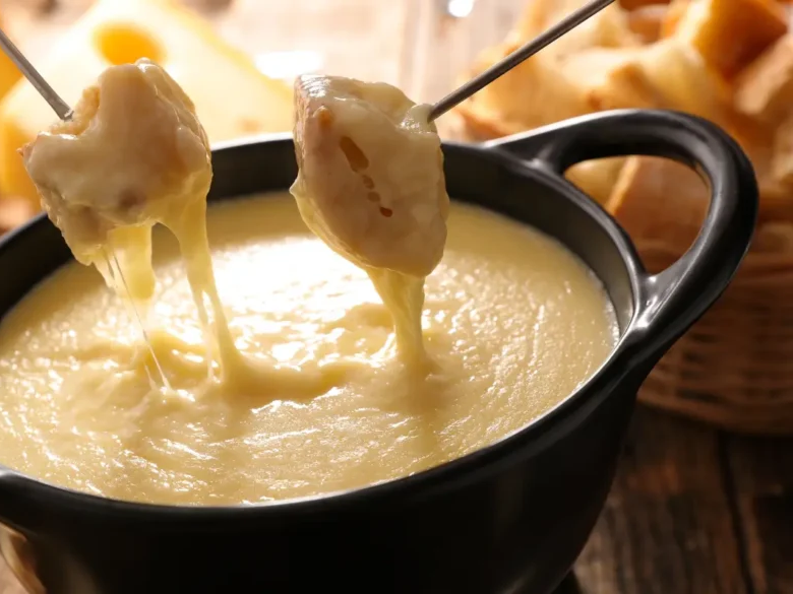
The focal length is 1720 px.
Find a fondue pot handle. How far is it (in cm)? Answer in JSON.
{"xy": [687, 149], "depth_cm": 45.7}
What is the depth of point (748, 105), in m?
0.523
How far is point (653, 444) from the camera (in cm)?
53.9
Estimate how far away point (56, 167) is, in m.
0.430
